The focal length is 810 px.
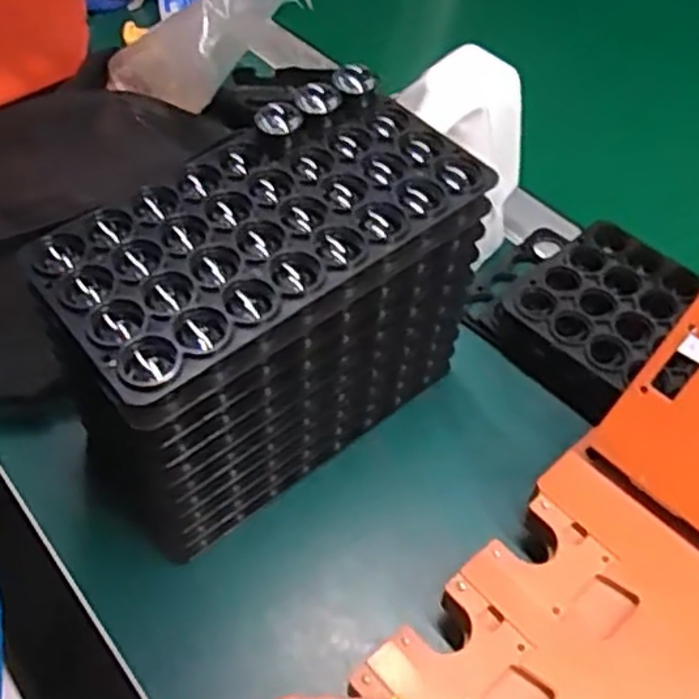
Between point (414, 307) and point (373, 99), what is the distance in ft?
0.341

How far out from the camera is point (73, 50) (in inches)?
24.34

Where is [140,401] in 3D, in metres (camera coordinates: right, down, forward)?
(-0.078, 0.019, 0.301)

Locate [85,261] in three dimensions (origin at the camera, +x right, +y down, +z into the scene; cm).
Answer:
(-11.1, -3.7, 33.2)

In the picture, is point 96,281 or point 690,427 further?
point 690,427

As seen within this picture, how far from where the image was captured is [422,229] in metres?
0.353

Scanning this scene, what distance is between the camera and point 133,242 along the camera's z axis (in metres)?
0.339

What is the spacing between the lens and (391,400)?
1.518 ft

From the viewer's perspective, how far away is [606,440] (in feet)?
1.363

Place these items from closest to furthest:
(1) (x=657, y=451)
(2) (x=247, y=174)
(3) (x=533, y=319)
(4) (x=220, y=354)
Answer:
(4) (x=220, y=354) < (2) (x=247, y=174) < (1) (x=657, y=451) < (3) (x=533, y=319)

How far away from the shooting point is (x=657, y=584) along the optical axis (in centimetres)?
39.3

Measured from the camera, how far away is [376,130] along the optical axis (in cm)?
38.7

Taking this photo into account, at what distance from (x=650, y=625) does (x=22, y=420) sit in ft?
1.114

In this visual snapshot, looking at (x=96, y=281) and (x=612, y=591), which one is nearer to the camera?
(x=96, y=281)

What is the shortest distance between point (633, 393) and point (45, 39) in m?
0.486

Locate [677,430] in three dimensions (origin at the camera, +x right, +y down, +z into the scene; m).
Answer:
(0.149, 0.036, 0.395)

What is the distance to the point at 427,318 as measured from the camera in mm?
427

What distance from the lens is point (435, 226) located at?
1.176 feet

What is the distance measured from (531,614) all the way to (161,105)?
1.318 feet

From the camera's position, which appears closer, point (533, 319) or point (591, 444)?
point (591, 444)

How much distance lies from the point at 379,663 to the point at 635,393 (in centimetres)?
17.2

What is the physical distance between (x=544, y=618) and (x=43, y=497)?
10.34 inches

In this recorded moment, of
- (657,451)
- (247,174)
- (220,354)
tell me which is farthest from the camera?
(657,451)
